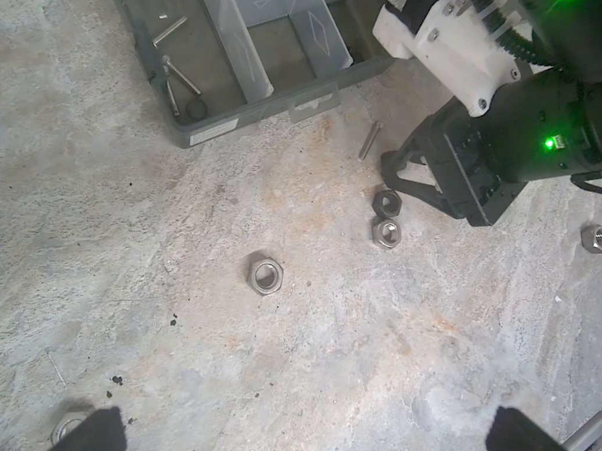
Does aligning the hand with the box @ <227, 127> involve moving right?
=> no
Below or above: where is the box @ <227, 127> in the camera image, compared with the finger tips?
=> above
